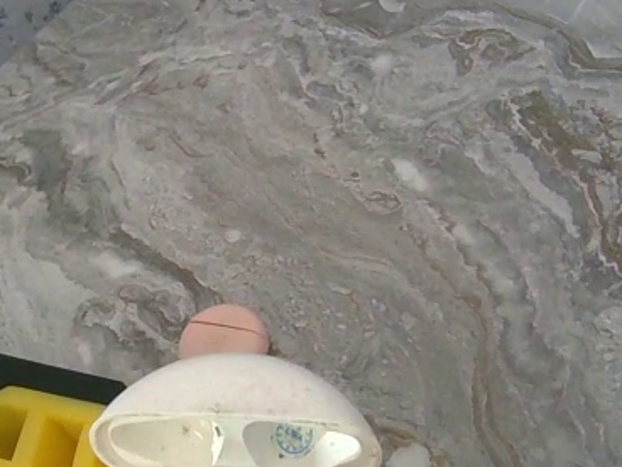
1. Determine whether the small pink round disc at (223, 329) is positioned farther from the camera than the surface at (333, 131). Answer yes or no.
no
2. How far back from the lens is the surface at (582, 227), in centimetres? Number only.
36.4
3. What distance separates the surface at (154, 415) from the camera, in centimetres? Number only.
10.2
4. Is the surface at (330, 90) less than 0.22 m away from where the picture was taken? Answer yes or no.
no
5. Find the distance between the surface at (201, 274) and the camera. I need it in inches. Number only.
15.8
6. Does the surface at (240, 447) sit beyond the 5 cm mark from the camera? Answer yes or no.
yes
